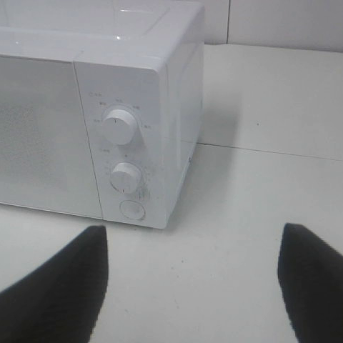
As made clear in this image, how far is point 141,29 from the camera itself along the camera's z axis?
1.482 ft

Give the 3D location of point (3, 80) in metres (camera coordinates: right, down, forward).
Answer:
(-0.188, -0.103, 0.414)

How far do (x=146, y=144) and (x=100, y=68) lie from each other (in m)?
0.098

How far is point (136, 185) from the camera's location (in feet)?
1.445

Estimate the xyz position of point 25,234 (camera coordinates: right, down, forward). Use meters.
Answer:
(-0.206, 0.090, 0.530)

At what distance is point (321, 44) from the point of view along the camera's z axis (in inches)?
40.98

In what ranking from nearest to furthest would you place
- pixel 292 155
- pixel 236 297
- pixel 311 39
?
pixel 236 297 < pixel 292 155 < pixel 311 39

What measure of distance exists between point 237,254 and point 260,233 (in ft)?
0.173

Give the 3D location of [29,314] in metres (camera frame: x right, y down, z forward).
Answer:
(-0.027, 0.027, 0.071)

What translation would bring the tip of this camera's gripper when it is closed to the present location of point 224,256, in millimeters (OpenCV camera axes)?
(64, 89, 367)

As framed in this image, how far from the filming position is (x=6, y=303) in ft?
0.247

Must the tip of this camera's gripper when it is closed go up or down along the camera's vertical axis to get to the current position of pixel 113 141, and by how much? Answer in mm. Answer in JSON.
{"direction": "up", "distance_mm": 60}

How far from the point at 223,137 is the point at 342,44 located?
1.962 ft

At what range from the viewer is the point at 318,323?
9.1cm

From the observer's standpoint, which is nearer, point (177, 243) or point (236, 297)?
point (236, 297)

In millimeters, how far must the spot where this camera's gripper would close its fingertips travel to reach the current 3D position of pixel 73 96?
323

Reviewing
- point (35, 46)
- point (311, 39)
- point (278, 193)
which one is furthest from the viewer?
point (311, 39)

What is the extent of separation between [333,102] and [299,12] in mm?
350

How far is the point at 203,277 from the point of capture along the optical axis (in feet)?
1.523

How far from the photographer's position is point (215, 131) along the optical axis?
725 mm

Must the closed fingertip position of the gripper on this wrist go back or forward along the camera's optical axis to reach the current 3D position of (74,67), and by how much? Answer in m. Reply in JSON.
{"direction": "forward", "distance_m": 0.257}

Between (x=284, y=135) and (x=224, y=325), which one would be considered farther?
(x=284, y=135)

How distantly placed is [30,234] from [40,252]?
4.0 centimetres

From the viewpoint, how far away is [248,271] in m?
0.470

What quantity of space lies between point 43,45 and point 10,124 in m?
0.111

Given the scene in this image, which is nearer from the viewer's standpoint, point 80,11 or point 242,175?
point 80,11

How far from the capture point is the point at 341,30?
1005 millimetres
